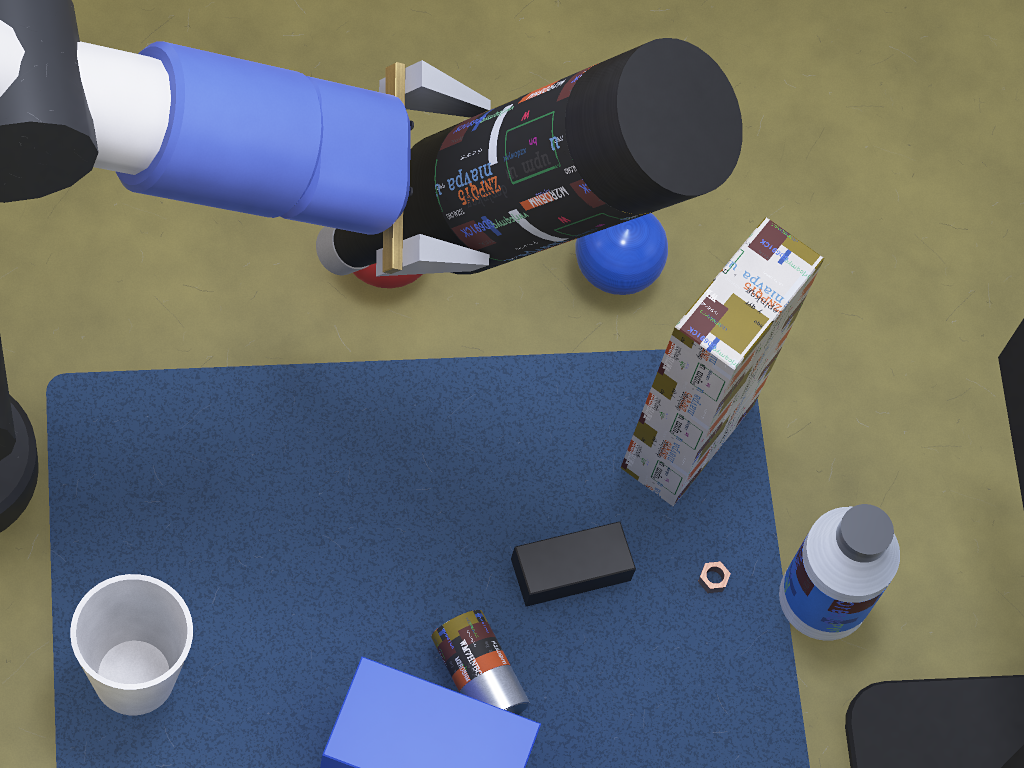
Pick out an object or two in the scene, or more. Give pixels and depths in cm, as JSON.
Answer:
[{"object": "battery", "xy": [479, 662], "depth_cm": 153.1}, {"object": "box", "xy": [573, 563], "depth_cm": 157.4}]

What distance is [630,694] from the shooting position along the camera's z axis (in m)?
1.568

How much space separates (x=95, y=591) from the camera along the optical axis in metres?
1.475

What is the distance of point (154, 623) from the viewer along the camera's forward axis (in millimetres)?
1521

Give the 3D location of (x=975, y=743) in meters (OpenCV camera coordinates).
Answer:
(0.269, 0.208, 1.571)

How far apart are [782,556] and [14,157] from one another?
0.593 metres

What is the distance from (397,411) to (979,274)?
38.3 cm

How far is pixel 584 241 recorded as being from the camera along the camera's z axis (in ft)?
5.384

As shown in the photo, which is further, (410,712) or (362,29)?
(362,29)

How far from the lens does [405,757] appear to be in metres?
1.466

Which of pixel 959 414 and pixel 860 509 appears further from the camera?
pixel 959 414

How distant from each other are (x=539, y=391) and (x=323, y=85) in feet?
1.229

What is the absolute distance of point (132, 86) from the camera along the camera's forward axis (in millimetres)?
1241

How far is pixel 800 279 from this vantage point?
57.68 inches

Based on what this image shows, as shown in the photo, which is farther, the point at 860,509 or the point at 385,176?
the point at 860,509

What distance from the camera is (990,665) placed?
1602 millimetres

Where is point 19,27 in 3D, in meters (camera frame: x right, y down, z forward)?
(-0.219, -0.159, 1.207)

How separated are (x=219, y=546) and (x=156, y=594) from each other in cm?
9.3
